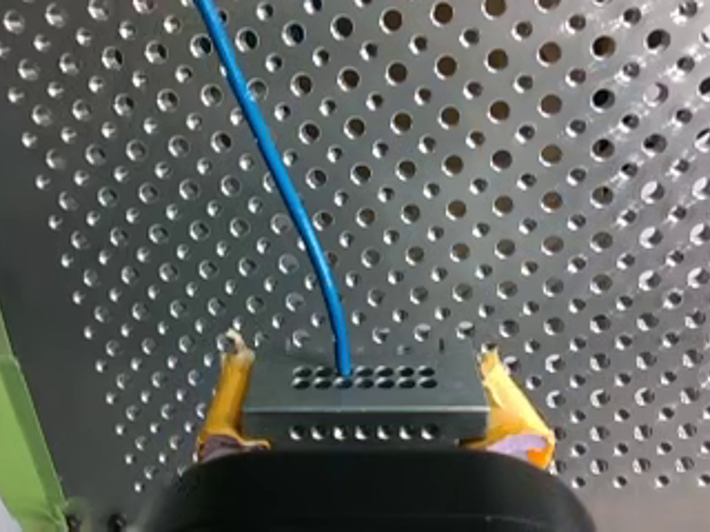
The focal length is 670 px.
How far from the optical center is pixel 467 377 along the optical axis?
0.382 feet

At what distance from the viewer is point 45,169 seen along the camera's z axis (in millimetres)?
313

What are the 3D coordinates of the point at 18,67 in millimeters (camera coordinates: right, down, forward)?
(-147, -87, 297)

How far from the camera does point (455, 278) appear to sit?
1.004 feet

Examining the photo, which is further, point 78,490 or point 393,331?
point 78,490

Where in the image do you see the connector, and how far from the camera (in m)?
(369, 402), 0.110 m

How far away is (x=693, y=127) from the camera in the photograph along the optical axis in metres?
0.268

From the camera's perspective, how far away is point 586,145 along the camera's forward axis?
0.276 metres

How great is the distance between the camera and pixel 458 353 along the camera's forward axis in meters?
0.123

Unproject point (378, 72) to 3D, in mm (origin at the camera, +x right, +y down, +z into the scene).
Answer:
(10, -80, 277)

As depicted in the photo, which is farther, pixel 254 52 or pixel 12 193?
pixel 12 193

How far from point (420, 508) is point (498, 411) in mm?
42

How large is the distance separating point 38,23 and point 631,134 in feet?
0.825

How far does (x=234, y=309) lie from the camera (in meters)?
0.328

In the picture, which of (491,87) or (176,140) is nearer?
(491,87)

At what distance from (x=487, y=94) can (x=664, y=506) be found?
0.227 metres

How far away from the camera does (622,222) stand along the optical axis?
28.7 cm

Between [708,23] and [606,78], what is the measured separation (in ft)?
0.130
